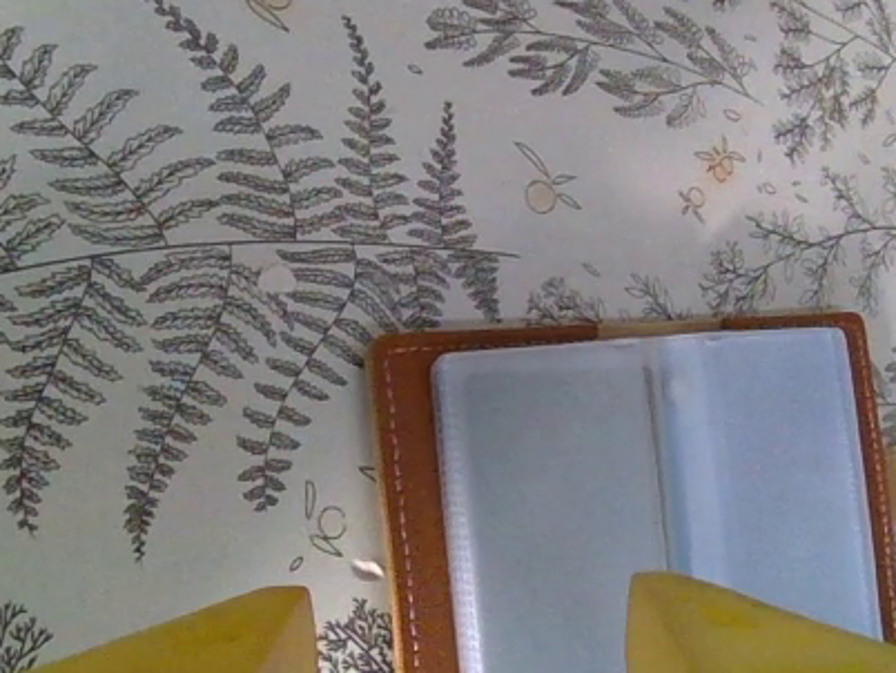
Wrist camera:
The Euclidean distance from the gripper fingertips to the brown leather cover at (400, 359) is 0.081 metres.
